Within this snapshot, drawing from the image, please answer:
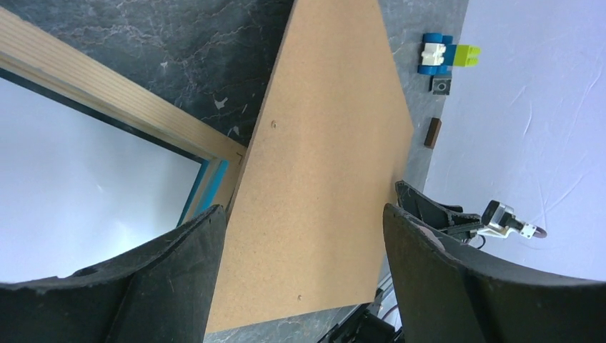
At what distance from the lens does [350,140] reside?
295mm

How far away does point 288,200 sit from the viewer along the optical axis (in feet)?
0.687

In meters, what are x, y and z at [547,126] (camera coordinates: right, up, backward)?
(0.478, 0.093, -0.611)

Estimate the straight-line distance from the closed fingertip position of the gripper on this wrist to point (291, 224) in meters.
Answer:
0.073

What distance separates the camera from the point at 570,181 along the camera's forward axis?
60.3cm

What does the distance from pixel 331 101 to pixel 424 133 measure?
1.432ft

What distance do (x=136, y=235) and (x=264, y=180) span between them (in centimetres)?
8.5

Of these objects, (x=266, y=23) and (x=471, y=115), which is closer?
(x=266, y=23)

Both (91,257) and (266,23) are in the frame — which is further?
(266,23)

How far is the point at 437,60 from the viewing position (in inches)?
18.62

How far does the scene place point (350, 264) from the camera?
359mm

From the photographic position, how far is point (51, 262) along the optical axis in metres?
0.156

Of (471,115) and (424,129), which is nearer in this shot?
(424,129)

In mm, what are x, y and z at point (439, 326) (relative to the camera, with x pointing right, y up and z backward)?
(37, -43, -86)

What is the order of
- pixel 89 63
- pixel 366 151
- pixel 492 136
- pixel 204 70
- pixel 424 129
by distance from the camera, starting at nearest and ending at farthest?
pixel 89 63 → pixel 204 70 → pixel 366 151 → pixel 424 129 → pixel 492 136

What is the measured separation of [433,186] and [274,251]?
0.646 meters

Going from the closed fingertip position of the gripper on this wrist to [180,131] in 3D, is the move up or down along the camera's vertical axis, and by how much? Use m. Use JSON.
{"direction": "up", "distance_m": 0.042}

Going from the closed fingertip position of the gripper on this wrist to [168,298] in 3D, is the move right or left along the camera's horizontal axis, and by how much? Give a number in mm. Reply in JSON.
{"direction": "left", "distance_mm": 37}

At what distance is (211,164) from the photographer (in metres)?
0.211

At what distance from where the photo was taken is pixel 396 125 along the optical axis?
43.7 cm

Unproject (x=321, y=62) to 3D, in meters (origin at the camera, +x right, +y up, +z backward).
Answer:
(0.010, 0.080, -0.223)

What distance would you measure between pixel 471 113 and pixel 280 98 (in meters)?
0.635

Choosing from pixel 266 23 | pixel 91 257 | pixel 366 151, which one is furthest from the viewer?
pixel 366 151

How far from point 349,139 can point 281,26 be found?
11.4 centimetres

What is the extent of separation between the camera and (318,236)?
0.264 m

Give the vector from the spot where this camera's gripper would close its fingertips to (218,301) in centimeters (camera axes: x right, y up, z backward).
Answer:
(-4.5, -4.8, -1.1)

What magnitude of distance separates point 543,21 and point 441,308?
2.421 feet
